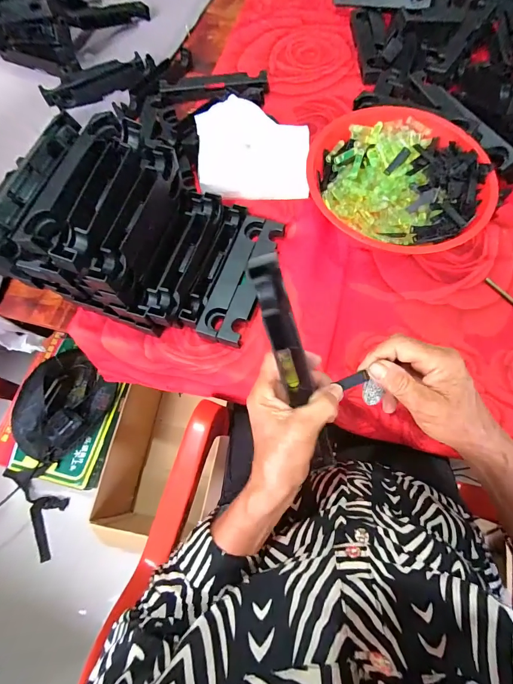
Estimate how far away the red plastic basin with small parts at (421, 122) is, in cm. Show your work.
Edge pixels: (306, 177), (497, 177)
Physical size ≈ 27.8 cm
Size in the image = 497 − 306 = 191 px
Focal length ≈ 340 px
Distance = focal length × physical size ÷ size in the image = 340 × 27.8 ÷ 191 = 49.5 cm
